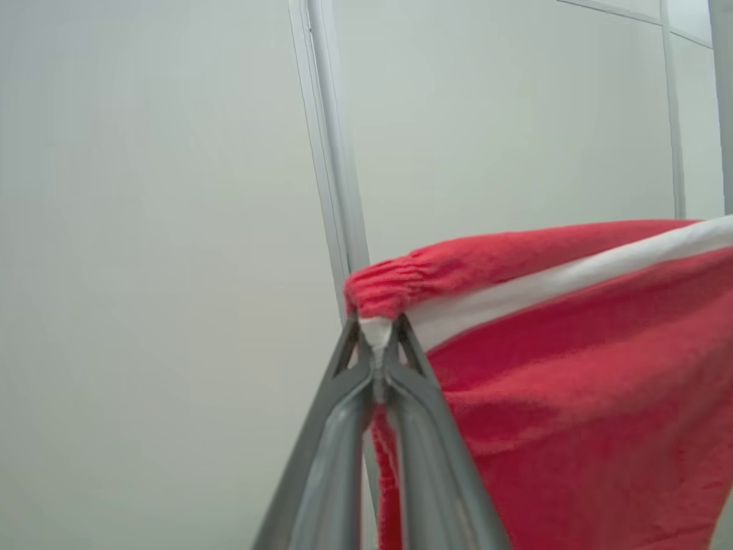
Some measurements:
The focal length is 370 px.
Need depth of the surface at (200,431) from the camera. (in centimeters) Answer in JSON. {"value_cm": 52.9}
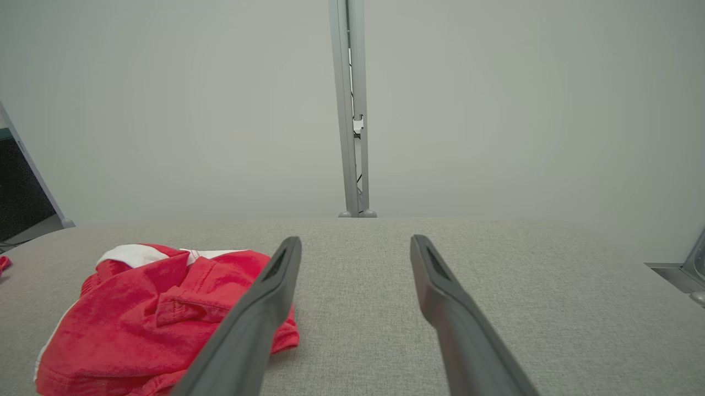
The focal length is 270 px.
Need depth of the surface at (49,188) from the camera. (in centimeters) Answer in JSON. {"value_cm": 84.2}
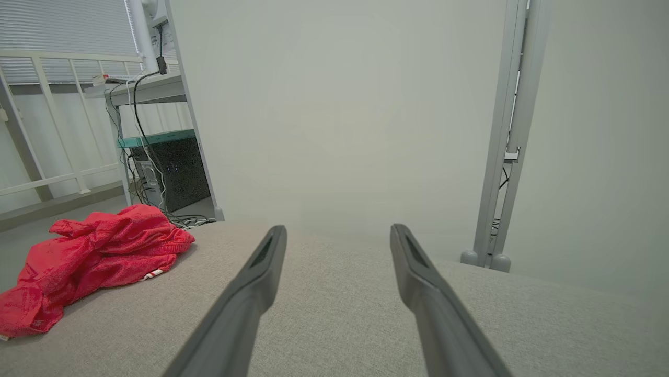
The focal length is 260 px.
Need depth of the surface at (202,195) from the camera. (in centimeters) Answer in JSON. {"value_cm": 203.6}
